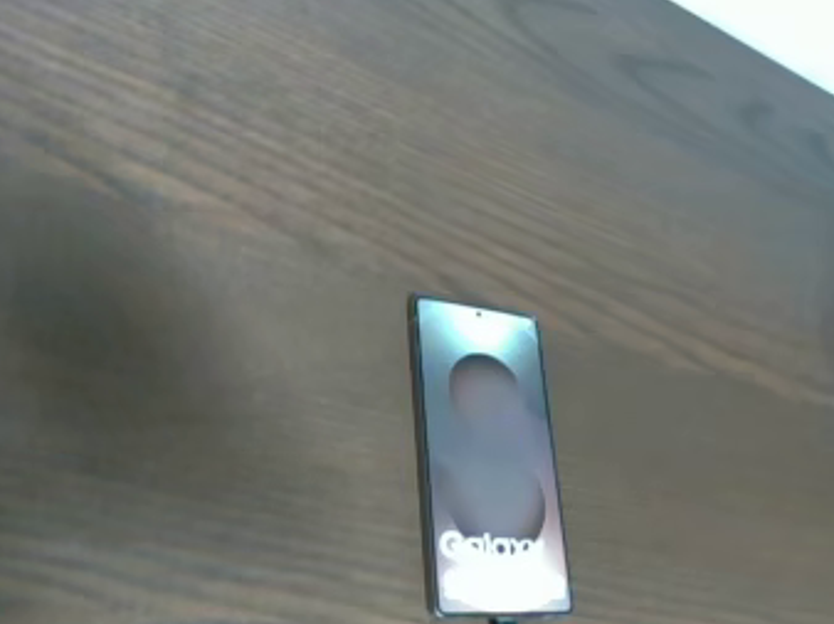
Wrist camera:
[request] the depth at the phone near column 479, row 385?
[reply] 41.2 centimetres.
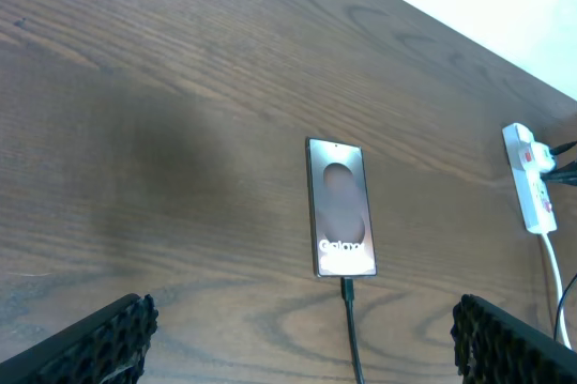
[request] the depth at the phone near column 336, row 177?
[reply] 41.2 centimetres.
